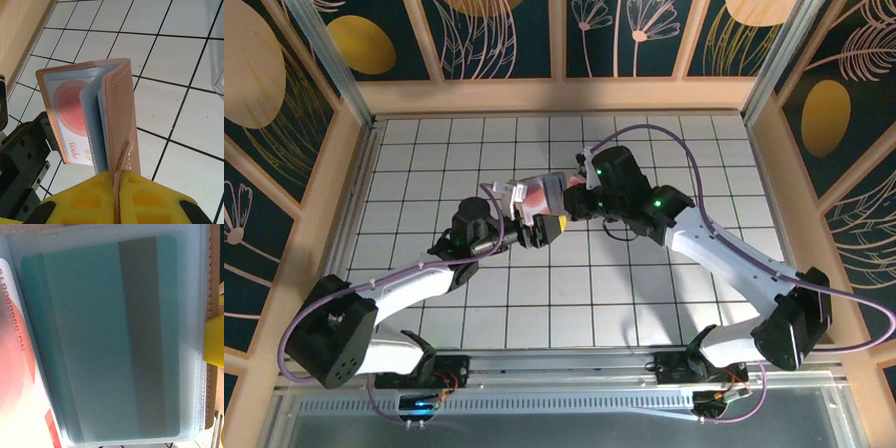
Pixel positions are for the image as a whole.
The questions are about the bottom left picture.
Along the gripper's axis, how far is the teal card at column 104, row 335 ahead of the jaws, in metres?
0.007 metres
